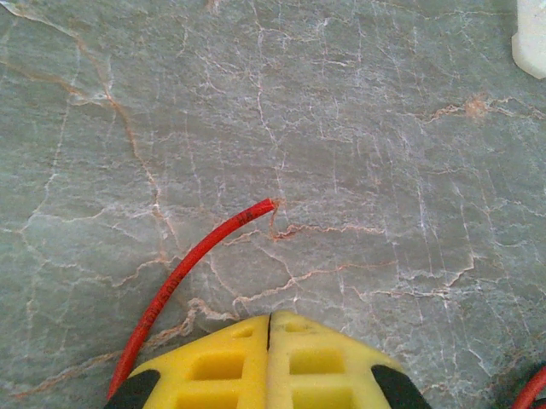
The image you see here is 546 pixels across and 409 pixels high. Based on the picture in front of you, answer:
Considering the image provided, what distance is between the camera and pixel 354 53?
0.516ft

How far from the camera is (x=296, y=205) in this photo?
12.4 centimetres

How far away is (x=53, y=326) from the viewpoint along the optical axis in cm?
8.9

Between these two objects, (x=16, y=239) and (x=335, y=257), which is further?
(x=335, y=257)

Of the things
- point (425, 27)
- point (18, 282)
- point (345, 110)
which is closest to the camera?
point (18, 282)

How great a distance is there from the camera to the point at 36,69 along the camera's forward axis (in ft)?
0.35

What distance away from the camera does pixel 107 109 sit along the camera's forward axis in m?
0.11

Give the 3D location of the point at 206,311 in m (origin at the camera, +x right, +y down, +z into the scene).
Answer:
(-0.019, 0.033, 0.103)

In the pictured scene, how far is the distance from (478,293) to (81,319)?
0.489ft

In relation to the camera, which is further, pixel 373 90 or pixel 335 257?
pixel 373 90

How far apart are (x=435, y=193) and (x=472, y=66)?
0.09 meters

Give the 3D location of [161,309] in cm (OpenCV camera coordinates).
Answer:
(-3.2, 3.1, 9.9)

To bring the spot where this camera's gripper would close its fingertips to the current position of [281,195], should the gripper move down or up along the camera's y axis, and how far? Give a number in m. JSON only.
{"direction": "up", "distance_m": 0.038}

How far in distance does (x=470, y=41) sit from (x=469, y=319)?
15.8cm

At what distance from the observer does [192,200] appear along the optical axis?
0.365 ft

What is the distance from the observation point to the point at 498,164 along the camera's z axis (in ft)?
0.56

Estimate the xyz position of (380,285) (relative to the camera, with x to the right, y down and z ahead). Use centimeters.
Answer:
(4.2, 3.0, 12.6)

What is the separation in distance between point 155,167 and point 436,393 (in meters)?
0.13

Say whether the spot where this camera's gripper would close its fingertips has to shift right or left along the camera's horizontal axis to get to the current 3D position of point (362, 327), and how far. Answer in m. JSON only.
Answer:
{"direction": "right", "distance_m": 0.032}

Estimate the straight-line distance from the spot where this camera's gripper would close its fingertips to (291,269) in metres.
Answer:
0.03

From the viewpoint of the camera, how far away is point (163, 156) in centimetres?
11.2

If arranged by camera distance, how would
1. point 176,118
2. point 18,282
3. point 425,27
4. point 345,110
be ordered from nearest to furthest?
point 18,282 < point 176,118 < point 345,110 < point 425,27

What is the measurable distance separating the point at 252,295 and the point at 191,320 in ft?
0.07

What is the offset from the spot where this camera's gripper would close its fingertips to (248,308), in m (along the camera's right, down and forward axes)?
(-0.008, -0.002, 0.014)

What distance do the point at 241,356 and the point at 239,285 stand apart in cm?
3.8

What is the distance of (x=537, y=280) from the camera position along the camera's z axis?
0.510 ft
